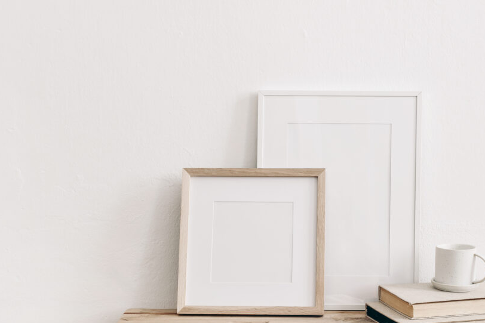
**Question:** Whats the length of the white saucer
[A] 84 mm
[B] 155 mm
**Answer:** A

